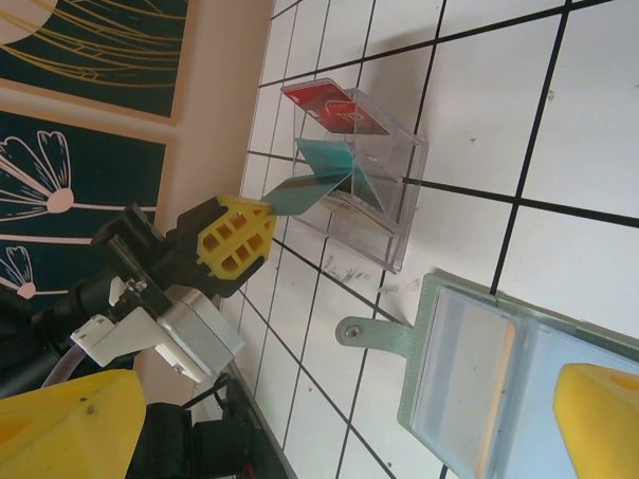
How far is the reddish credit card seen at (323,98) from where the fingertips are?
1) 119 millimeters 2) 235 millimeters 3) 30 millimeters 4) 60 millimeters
2
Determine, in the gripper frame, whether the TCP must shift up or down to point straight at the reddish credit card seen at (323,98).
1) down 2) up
2
